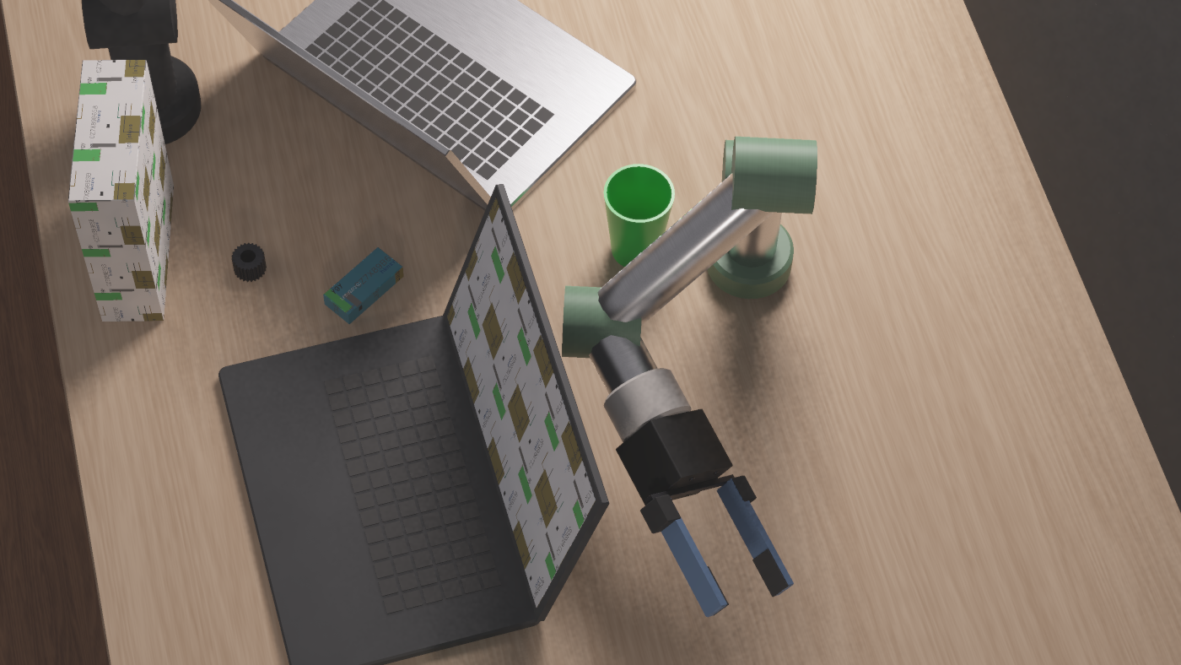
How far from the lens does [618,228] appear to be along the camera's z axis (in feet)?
8.05

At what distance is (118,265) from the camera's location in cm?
238.8

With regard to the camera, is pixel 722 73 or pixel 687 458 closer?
pixel 687 458

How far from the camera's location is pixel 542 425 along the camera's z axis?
2.24 metres

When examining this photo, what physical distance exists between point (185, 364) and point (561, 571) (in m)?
0.48

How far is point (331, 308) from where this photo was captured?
248.5 cm

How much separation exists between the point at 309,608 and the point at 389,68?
64.0cm

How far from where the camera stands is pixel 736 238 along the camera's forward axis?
2215mm

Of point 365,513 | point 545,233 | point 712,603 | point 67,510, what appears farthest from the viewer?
point 67,510

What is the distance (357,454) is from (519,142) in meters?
0.41

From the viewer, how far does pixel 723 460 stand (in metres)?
2.25

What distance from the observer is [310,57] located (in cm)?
239.8

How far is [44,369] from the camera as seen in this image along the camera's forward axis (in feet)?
10.90

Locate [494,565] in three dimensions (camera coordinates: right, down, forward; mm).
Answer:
(-91, 222, 2327)

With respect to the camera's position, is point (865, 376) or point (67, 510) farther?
point (67, 510)

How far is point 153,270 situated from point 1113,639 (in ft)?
3.27

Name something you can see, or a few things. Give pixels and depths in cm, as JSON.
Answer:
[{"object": "laptop", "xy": [450, 83], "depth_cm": 262.7}]

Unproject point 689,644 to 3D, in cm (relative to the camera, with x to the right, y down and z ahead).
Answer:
(9.3, 29.4, 230.3)
